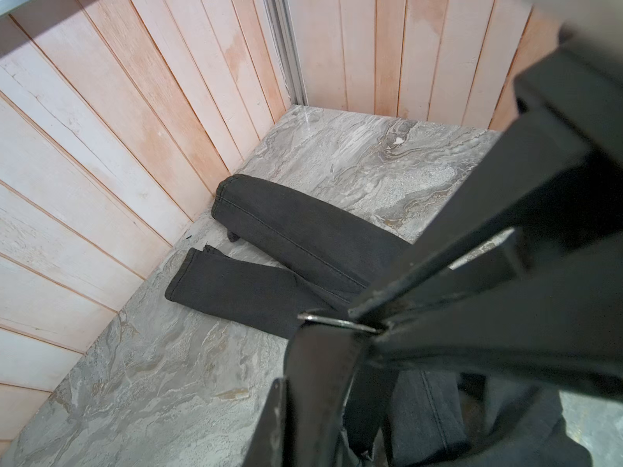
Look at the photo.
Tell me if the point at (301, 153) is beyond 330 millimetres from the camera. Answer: yep
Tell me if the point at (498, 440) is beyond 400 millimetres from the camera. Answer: nope
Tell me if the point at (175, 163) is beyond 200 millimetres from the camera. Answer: yep
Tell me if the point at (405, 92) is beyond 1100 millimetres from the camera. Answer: nope
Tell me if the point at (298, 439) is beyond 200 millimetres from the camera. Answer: nope
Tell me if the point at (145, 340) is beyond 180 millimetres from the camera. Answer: yep
